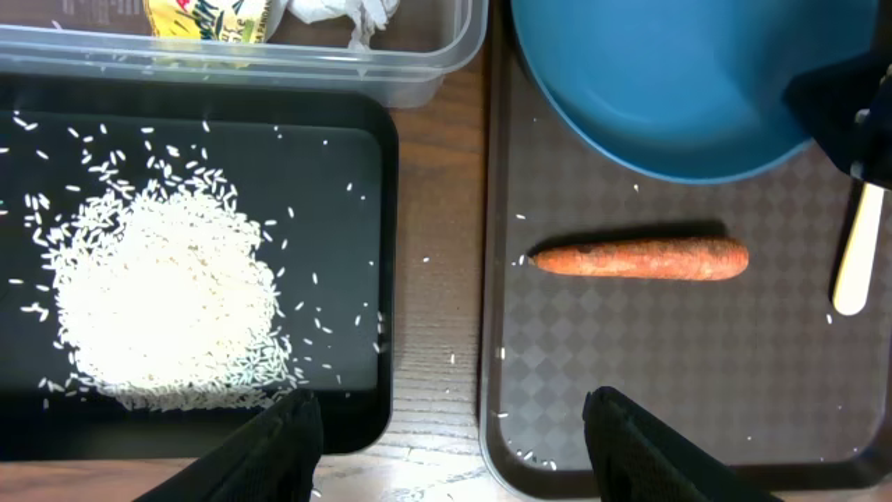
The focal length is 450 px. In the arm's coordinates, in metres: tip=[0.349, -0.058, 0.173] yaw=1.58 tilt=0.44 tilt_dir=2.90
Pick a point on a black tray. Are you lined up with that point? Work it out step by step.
Black tray: at (336, 151)
Spot straight below the gripper: (412, 298)
Gap right in the picture ~ -0.045 m
Gap up in the picture ~ 0.086 m
Picture right, in the arm's axes = (cos(yaw), sin(yaw)) = (cos(1.58), sin(1.58)) = (-0.009, 1.000)
Picture up, in the arm's axes = (-sin(yaw), cos(yaw)) = (-1.000, -0.009)
Move = gap right * picture right + gap up * picture up = -0.045 * (-0.009, 1.000) + 0.086 * (-1.000, -0.009) = (-0.086, -0.046) m
Goal = tip + move = (0.349, -0.058) + (-0.086, -0.046) = (0.263, -0.104) m
Length of the move = sqrt((-0.086)**2 + (-0.046)**2) = 0.098 m
Lined up (within 0.02 m)? 0.098 >= 0.02, so no
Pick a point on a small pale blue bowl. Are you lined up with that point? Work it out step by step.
Small pale blue bowl: at (664, 74)
Spot straight below the gripper: (412, 298)
Gap right in the picture ~ 0.154 m
Gap up in the picture ~ 0.141 m
Picture right, in the arm's axes = (cos(yaw), sin(yaw)) = (cos(1.58), sin(1.58)) = (-0.009, 1.000)
Picture up, in the arm's axes = (-sin(yaw), cos(yaw)) = (-1.000, -0.009)
Move = gap right * picture right + gap up * picture up = 0.154 * (-0.009, 1.000) + 0.141 * (-1.000, -0.009) = (-0.142, 0.153) m
Goal = tip + move = (0.349, -0.058) + (-0.142, 0.153) = (0.207, 0.095) m
Length of the move = sqrt((-0.142)**2 + 0.153**2) = 0.209 m
Lined up (within 0.02 m)? 0.209 >= 0.02, so no
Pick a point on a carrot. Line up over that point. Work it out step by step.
Carrot: at (694, 258)
Spot straight below the gripper: (412, 298)
Gap right in the picture ~ 0.162 m
Gap up in the picture ~ 0.027 m
Picture right, in the arm's axes = (cos(yaw), sin(yaw)) = (cos(1.58), sin(1.58)) = (-0.009, 1.000)
Picture up, in the arm's axes = (-sin(yaw), cos(yaw)) = (-1.000, -0.009)
Move = gap right * picture right + gap up * picture up = 0.162 * (-0.009, 1.000) + 0.027 * (-1.000, -0.009) = (-0.028, 0.162) m
Goal = tip + move = (0.349, -0.058) + (-0.028, 0.162) = (0.321, 0.104) m
Length of the move = sqrt((-0.028)**2 + 0.162**2) = 0.164 m
Lined up to begin with (within 0.02 m)? 0.164 >= 0.02, so no
